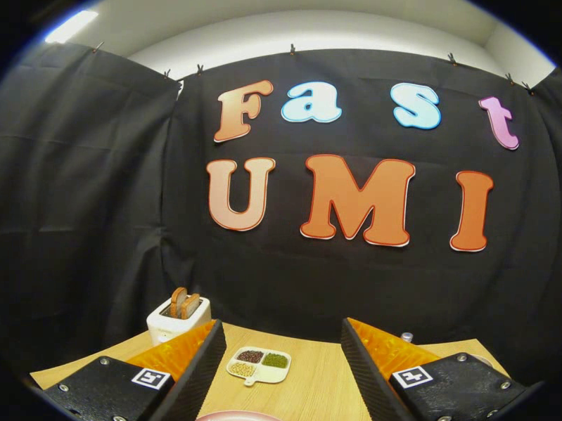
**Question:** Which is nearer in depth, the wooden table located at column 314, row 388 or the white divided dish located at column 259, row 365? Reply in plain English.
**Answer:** Between the wooden table located at column 314, row 388 and the white divided dish located at column 259, row 365, the one more in the foreground is the wooden table.

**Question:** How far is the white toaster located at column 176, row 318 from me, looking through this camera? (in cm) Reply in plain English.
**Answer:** The range from the camera to the white toaster located at column 176, row 318 is 47 centimeters.

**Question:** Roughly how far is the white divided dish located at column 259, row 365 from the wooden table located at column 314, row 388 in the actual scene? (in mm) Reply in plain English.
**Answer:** The wooden table located at column 314, row 388 lies at a distance from the white divided dish located at column 259, row 365 of about 162 millimeters.

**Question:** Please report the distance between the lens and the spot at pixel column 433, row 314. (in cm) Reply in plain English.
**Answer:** The distance between the lens and the spot at pixel column 433, row 314 is 57 centimeters.

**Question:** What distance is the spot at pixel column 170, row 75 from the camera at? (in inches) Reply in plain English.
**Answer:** In camera coordinates, the spot at pixel column 170, row 75 has a depth of 45 inches.

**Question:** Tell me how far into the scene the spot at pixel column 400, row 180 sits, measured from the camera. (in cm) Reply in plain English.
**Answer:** From the viewpoint of this photo, the spot at pixel column 400, row 180 is 64 centimeters away.

